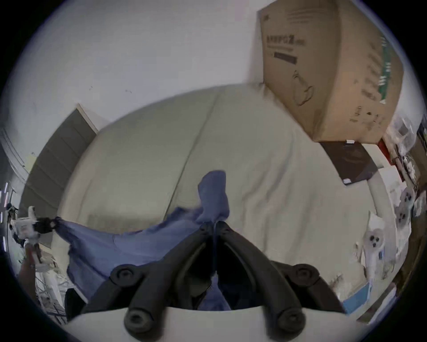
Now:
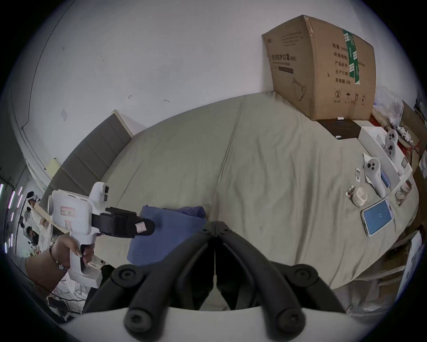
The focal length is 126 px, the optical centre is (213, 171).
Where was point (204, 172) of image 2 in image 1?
[140, 228]
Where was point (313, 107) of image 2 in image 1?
[320, 122]
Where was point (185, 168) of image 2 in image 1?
[122, 210]
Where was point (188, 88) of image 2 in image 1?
[153, 75]
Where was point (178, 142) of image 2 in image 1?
[125, 159]
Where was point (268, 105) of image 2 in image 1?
[252, 104]
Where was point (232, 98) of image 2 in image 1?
[208, 88]
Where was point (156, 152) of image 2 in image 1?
[104, 169]
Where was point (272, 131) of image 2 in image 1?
[249, 161]
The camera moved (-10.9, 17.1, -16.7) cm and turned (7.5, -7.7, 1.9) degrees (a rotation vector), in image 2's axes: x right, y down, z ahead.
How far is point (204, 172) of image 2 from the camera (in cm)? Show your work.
In image 1: (140, 228)
Lens distortion: too large to triangulate
Depth by eye ≈ 42.2 cm
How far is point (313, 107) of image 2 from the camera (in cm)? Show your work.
In image 1: (320, 122)
Lens distortion: too large to triangulate
Depth by eye ≈ 40.7 cm
